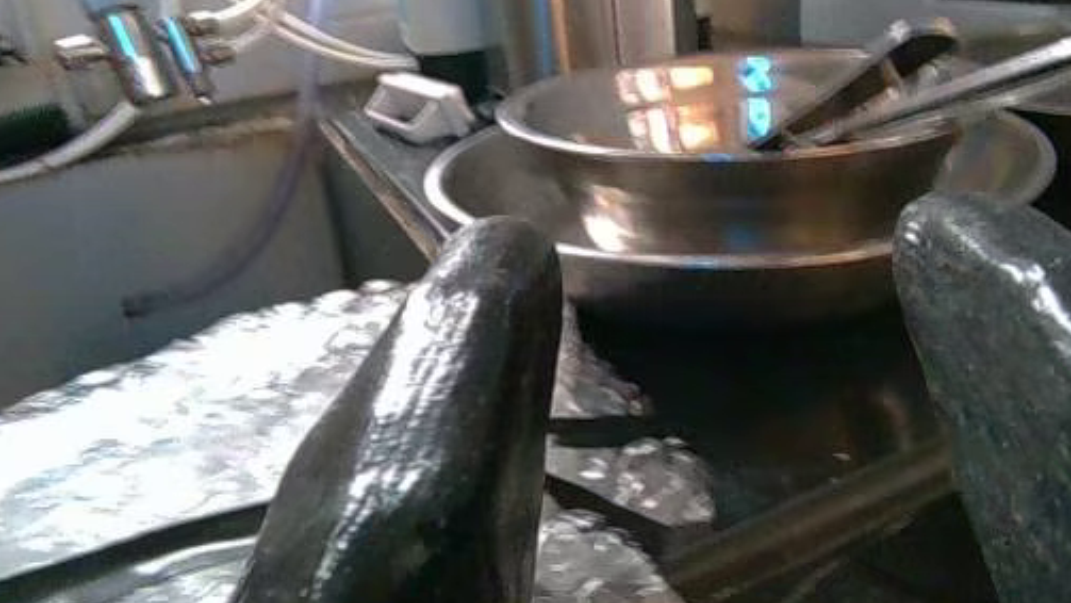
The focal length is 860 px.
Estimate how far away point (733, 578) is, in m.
0.15
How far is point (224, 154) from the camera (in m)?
0.55
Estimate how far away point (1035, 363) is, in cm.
6.8
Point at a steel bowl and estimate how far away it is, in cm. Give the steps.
Pixel: (680, 186)
Edge pixels: (534, 160), (949, 146)
Size in the image = √((949 - 534)² + (160 - 146)²) = 415 px
Physical size ≈ 10.9 cm
Depth = focal length × physical size / size in the image = 860 × 10.9 / 415 = 22.6 cm
